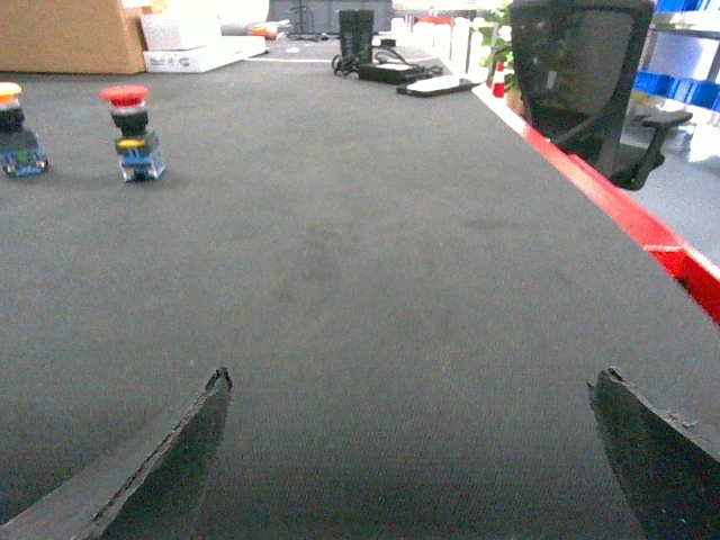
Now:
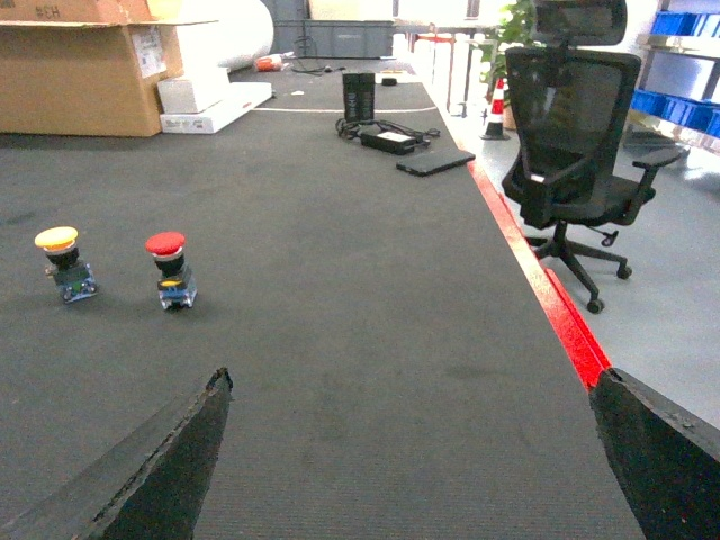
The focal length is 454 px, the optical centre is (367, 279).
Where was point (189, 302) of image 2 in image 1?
[155, 174]
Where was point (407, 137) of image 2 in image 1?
[408, 67]
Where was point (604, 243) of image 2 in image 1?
hidden
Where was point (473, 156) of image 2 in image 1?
[479, 82]
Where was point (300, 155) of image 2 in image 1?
[293, 85]
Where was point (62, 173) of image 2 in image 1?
[30, 96]
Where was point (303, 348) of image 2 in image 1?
[287, 207]
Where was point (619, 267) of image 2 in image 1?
hidden
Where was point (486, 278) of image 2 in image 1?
[501, 162]
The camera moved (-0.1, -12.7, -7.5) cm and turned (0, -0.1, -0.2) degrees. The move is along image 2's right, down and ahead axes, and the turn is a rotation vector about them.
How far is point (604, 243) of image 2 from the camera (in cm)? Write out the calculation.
Match in image 1: hidden, so can't triangulate
Depth ≈ 184.0 cm
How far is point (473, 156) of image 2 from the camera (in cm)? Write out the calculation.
Match in image 1: (479, 82)
Lens distortion: small
With the camera's turn undone = (479, 82) rotated by (0, 0.1, 0.2) degrees = (481, 82)
Shift in y = 82 - 156 = -74 px
Pixels from centre = 82 - 279 = -197 px
Depth = (focal length · move down - pixels from centre · move ahead) / shift = (454 · (-12.7) - (-197) · (-7.5)) / (-74) = (-5765.8 - 1477.5) / (-74) = -7243.3 / (-74) = 97.9 cm
